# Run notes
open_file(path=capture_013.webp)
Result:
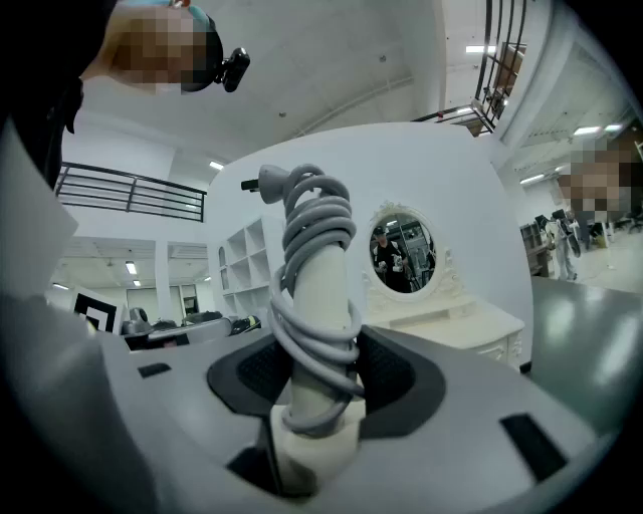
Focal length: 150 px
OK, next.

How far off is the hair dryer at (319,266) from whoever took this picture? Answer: ~3.8 inches
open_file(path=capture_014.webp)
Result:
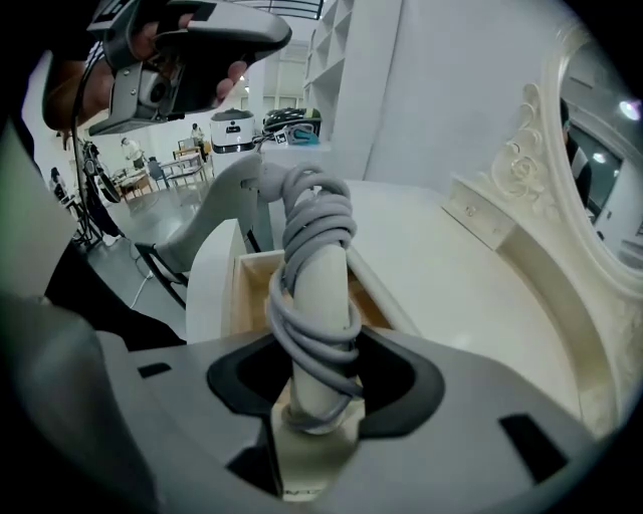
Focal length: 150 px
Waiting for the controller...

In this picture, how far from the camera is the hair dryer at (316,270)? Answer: ~3.7 inches
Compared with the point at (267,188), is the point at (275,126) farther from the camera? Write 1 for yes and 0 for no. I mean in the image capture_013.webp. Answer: 1
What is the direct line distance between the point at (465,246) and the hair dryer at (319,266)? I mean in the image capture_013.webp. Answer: ~44.4 inches
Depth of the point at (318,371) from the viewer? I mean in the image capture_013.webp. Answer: ~2.8 inches
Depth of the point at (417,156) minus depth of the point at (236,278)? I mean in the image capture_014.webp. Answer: ~11.9 inches
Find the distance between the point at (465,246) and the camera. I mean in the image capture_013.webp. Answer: ~30.3 inches
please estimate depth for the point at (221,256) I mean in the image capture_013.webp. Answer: ~66.3 inches
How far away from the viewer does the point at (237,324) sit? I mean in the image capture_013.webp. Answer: ~46.3 inches
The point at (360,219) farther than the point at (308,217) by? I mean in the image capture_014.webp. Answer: ~5.7 inches
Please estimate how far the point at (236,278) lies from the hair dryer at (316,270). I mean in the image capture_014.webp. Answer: ~6.4 inches
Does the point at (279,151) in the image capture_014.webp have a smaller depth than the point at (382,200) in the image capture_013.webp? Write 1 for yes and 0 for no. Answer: 1
